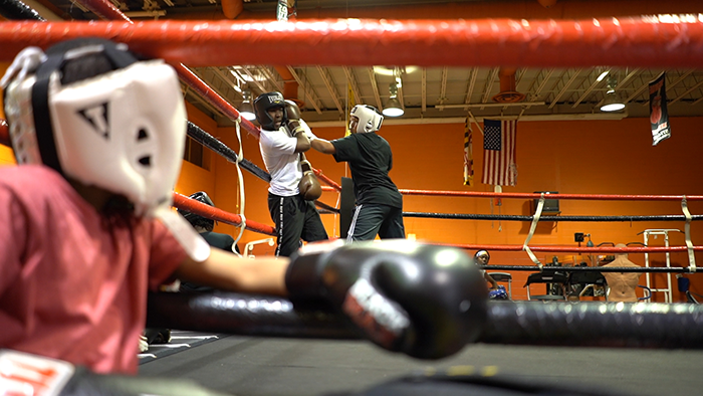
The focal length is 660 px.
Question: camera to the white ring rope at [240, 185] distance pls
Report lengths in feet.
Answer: 14.5

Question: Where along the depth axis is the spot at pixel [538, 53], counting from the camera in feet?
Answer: 8.2

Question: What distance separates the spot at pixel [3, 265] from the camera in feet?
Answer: 6.8

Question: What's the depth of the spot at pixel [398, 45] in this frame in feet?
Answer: 8.2

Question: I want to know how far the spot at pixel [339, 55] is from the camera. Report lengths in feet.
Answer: 8.3

